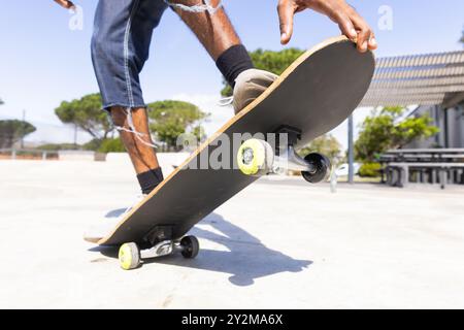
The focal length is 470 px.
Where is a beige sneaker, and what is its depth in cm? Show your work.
Position in the image: (251, 87)
Endpoints: (233, 104), (267, 71)
Apparent span = sqrt((267 - 233)**2 + (104 - 71)**2) = 47 px
Actual span ~ 9.8 cm
Depth = focal length * actual span / apparent span = 470 * 9.8 / 47 = 98.0 cm
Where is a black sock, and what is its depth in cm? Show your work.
Position in the image: (234, 63)
Endpoints: (225, 77), (243, 46)
Apparent span = sqrt((243 - 225)**2 + (77 - 46)**2) = 36 px
Actual span ~ 8.7 cm
Depth = focal length * actual span / apparent span = 470 * 8.7 / 36 = 113.6 cm
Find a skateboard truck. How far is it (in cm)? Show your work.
Position in the image: (283, 158)
Endpoints: (238, 152), (329, 164)
Apparent span = sqrt((329 - 238)**2 + (164 - 152)**2) = 92 px
Actual span ~ 18.4 cm
Depth = focal length * actual span / apparent span = 470 * 18.4 / 92 = 94.0 cm
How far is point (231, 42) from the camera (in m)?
1.151
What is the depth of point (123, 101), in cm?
123.1
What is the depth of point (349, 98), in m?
1.072
